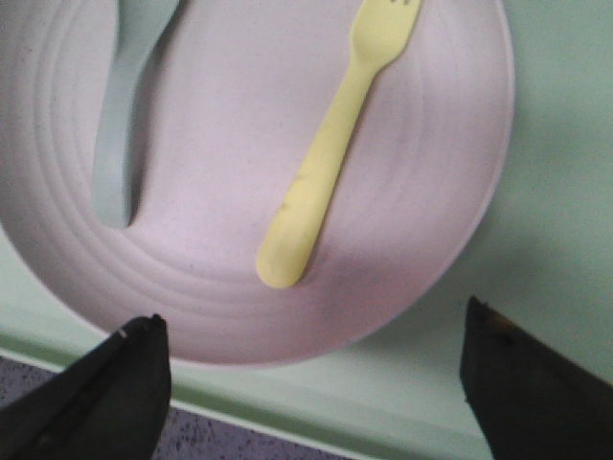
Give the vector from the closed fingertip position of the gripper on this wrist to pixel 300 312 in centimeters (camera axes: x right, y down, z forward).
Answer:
(-0.4, 0.8, 8.5)

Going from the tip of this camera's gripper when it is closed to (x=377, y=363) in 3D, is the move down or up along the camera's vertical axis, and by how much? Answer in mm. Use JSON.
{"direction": "down", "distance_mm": 34}

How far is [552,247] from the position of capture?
212mm

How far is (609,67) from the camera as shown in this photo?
0.212 meters

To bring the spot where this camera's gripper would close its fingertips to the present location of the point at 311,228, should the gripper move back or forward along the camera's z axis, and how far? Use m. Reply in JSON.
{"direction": "forward", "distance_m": 0.093}

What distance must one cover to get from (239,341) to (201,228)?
5.6 centimetres

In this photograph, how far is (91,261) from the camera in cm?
20.9

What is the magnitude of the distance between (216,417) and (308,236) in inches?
3.63

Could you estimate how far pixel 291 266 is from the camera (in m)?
0.211

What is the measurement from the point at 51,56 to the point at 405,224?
17.8 centimetres

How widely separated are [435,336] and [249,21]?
0.551 ft

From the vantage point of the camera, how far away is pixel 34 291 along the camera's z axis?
0.227 metres

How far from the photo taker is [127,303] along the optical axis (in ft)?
0.670

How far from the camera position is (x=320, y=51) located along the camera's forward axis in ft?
0.717

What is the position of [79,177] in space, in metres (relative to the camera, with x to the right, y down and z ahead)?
(-0.102, -0.019, 0.217)

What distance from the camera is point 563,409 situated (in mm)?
74

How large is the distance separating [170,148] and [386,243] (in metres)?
0.108

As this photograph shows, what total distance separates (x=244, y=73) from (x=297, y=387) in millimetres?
147

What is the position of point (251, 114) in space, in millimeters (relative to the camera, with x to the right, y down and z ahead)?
(-24, -48, 219)

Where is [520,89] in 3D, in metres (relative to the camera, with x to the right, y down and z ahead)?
(0.098, -0.058, 0.214)

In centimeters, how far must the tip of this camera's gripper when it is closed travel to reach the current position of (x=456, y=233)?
9.6

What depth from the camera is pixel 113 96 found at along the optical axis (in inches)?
8.05
